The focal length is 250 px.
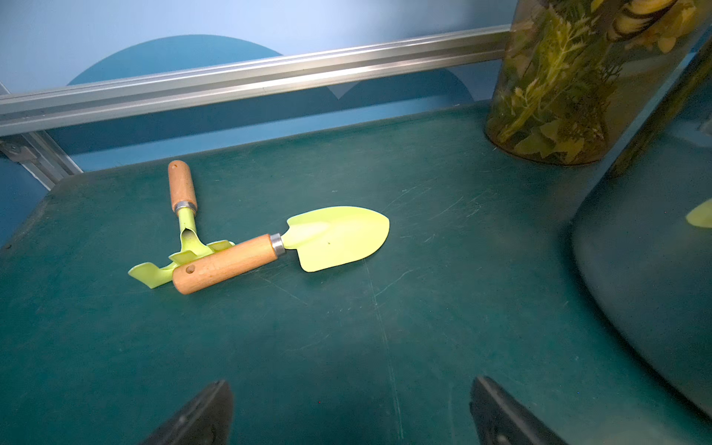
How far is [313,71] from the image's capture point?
1.018 ft

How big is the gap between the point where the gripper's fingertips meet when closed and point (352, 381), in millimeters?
77

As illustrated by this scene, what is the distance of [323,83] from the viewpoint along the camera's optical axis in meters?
0.317

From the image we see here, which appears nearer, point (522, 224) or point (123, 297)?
point (123, 297)

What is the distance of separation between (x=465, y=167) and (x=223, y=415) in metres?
0.305

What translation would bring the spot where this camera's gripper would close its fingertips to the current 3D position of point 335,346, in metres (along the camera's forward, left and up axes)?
(0.080, 0.012, -0.026)

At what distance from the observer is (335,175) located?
0.296 m

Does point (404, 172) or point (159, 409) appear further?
point (404, 172)

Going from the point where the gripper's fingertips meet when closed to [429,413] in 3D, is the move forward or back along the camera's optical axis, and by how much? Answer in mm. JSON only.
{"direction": "forward", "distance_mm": 53}

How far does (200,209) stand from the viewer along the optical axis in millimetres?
269

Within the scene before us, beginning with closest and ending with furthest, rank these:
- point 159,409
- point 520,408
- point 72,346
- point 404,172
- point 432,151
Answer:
1. point 520,408
2. point 159,409
3. point 72,346
4. point 404,172
5. point 432,151

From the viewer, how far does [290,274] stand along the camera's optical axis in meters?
0.212

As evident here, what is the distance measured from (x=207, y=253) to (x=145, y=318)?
6.3 centimetres

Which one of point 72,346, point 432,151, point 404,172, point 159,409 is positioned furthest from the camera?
point 432,151

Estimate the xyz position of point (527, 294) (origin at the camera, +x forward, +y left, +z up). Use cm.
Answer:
(19.3, -13.5, -4.7)

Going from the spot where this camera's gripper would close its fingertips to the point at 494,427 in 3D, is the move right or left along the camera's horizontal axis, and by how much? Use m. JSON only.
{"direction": "right", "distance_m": 0.044}

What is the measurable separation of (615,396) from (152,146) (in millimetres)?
531

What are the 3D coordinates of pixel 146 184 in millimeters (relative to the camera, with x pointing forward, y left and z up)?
(303, 251, 53)

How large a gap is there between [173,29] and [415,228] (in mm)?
347

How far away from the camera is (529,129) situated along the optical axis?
0.929 feet

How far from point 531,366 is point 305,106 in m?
0.376

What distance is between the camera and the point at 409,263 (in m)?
0.215

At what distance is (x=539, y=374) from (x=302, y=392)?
15.2cm

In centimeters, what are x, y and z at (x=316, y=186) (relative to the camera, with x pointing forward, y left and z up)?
(28.5, 4.2, 4.6)

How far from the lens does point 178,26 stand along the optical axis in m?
0.287

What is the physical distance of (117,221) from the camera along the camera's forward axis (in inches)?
10.49

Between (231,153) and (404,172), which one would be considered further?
(231,153)
